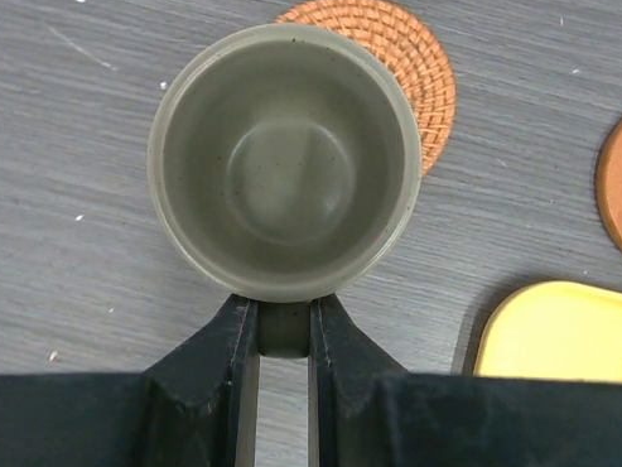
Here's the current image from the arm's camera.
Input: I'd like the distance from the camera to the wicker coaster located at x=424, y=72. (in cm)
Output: 22.9 cm.
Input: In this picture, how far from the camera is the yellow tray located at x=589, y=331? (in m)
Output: 0.237 m.
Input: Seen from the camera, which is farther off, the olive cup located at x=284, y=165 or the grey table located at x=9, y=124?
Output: The grey table.
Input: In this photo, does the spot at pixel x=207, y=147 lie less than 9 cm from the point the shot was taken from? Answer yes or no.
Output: No.
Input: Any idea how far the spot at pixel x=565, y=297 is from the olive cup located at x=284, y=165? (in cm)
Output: 16.8 cm.
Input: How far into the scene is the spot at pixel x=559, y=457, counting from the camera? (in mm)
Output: 32 mm.
